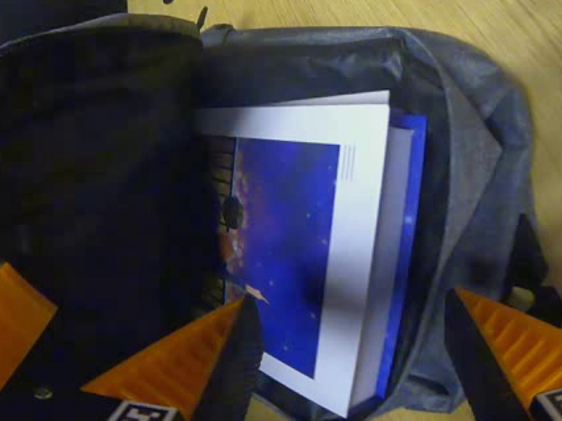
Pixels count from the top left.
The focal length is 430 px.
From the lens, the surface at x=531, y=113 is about 6.3 in away.
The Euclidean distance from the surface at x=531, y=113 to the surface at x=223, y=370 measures 6.7 in.
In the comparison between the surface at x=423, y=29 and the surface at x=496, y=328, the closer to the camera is the surface at x=496, y=328.
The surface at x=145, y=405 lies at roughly 3.2 in from the camera.
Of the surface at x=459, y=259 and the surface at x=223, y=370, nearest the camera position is the surface at x=223, y=370.
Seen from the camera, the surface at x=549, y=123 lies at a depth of 6.1 in.
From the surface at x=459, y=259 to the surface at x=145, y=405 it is 5.7 in.
